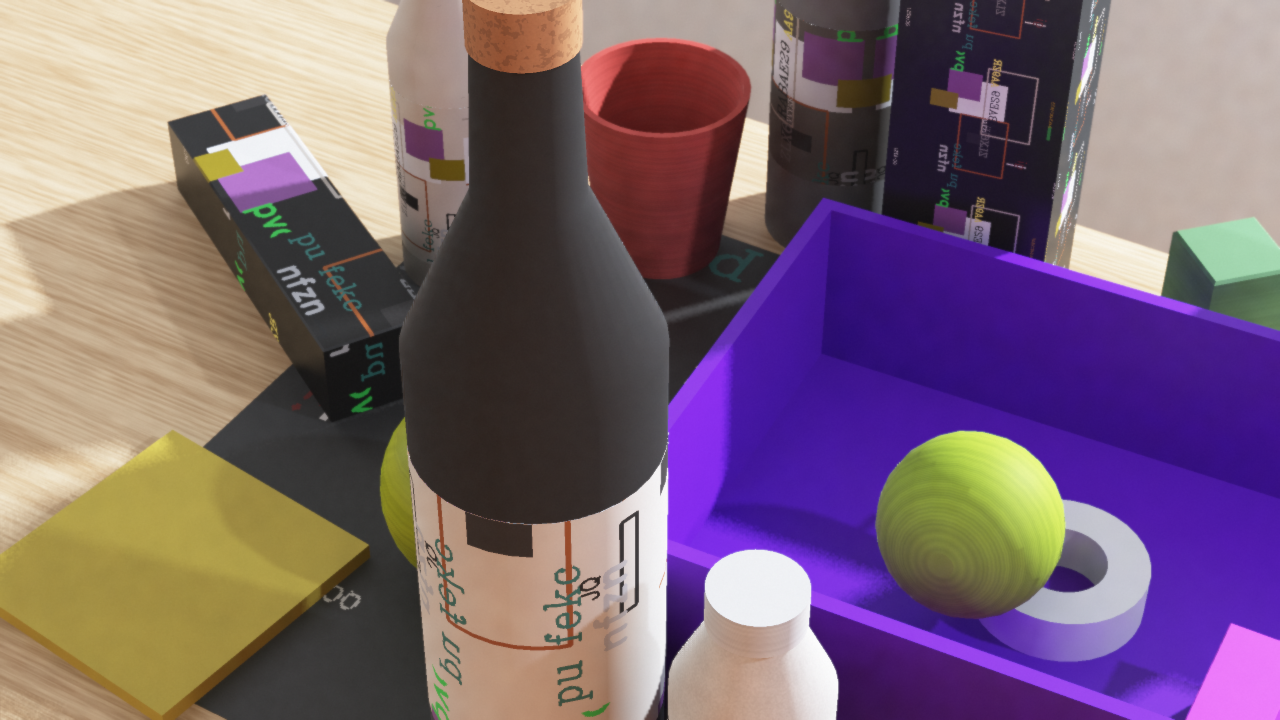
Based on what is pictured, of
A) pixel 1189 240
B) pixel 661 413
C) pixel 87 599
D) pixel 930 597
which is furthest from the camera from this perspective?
pixel 1189 240

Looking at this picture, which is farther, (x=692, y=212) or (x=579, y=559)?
(x=692, y=212)

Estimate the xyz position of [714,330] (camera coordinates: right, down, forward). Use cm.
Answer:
(3.1, -1.2, 93.6)

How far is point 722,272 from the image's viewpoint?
96.6 centimetres

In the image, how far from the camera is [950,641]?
704 millimetres

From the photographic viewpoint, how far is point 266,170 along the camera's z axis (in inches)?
37.68

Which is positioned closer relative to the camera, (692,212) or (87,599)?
(87,599)

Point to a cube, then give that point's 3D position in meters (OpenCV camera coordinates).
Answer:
(1226, 271), at (0.233, -0.035, 0.908)

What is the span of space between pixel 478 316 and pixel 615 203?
0.337 metres

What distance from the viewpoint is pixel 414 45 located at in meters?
0.882

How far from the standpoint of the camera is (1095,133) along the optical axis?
136.4 centimetres

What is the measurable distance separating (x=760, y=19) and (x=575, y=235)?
2.843ft

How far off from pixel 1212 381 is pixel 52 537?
429 mm

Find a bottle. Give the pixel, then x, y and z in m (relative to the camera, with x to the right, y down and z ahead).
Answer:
(536, 409), at (-0.028, 0.013, 0.612)

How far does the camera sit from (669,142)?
2.967 feet

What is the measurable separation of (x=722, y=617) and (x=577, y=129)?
145 millimetres

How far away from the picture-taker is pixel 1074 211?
92.2 centimetres

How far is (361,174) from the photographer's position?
1020 mm

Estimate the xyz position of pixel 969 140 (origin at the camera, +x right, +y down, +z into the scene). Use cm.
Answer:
(12.2, -8.1, 84.5)
